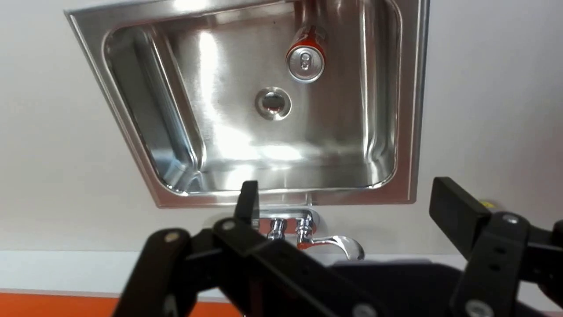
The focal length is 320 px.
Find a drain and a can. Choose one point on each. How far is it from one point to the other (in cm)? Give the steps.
Drain: at (272, 101), depth ≈ 58.6 cm
Can: at (305, 62), depth ≈ 44.3 cm
Difference in the image plane ≈ 5.8 cm
Depth difference = 58.6 - 44.3 = 14.3 cm
Distance = sqrt(difference in the image plane^2 + depth difference^2) = sqrt(5.8^2 + 14.3^2) = 15.4 cm
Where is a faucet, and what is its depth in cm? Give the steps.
Position in the image: (292, 221)
Edges: (306, 248), (314, 211)
Span in pixels = sqrt((314 - 306)^2 + (248 - 211)^2) = 38 px
Actual span ≈ 6.8 cm
Depth = focal length * actual span / span in pixels = 320 * 6.8 / 38 = 57.3 cm
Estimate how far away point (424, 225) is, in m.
0.564
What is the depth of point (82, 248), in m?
0.753
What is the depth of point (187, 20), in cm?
52.3
